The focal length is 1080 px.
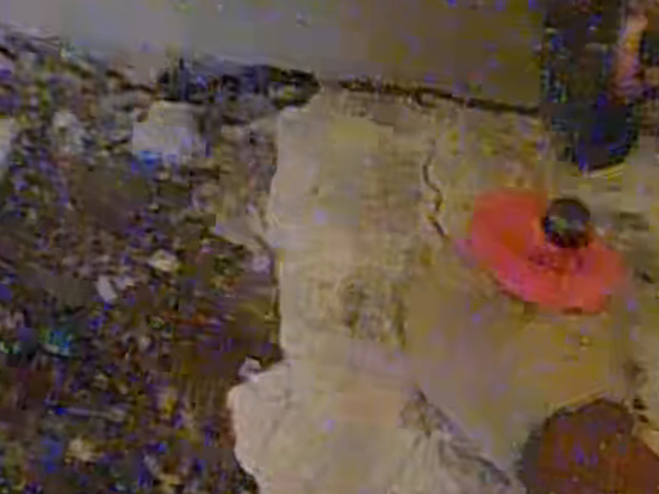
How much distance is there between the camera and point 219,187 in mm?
722

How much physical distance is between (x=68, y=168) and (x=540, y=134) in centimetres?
31.4

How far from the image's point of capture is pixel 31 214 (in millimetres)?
711

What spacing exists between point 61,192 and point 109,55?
10.9 centimetres

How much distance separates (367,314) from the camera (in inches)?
25.12

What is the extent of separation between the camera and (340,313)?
637 mm

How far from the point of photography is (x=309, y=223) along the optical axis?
0.679 metres

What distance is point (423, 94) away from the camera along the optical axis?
28.70 inches

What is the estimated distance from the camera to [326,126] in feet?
2.392

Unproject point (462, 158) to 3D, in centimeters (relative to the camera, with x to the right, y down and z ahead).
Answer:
(8.6, -5.7, 70.0)

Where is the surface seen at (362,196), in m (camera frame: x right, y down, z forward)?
(0.021, -0.032, 0.690)

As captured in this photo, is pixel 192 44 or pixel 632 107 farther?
pixel 192 44

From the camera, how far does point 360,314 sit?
638 mm

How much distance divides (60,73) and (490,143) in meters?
0.303

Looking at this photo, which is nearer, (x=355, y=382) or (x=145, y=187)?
(x=355, y=382)

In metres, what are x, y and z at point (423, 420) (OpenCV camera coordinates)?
(0.052, 0.096, 0.598)

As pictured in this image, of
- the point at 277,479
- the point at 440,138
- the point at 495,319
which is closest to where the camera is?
the point at 277,479

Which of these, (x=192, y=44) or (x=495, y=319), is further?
(x=192, y=44)

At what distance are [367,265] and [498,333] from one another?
8.9cm

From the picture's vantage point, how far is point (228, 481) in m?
0.587

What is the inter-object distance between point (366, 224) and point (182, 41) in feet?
0.647

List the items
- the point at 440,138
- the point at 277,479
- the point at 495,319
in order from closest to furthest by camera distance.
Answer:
the point at 277,479 → the point at 495,319 → the point at 440,138

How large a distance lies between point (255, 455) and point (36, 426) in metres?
0.133
